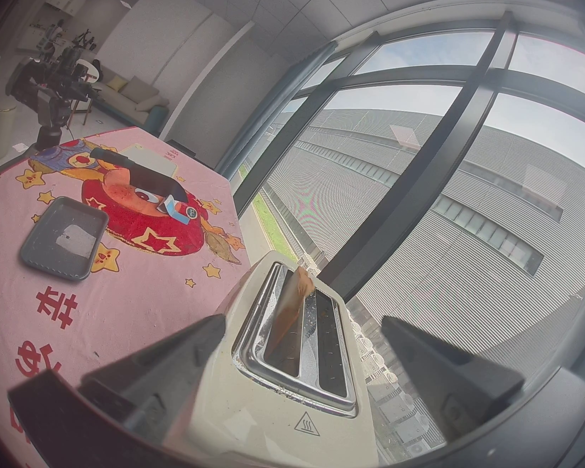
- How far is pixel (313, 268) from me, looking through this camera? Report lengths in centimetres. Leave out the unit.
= 82.2
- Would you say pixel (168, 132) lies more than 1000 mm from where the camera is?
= yes
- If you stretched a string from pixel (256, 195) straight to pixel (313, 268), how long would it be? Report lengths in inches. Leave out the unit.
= 46.7
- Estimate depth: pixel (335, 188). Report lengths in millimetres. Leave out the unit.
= 929
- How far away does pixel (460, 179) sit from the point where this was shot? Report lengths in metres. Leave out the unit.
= 0.443
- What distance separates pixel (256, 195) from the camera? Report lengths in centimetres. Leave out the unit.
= 178.3
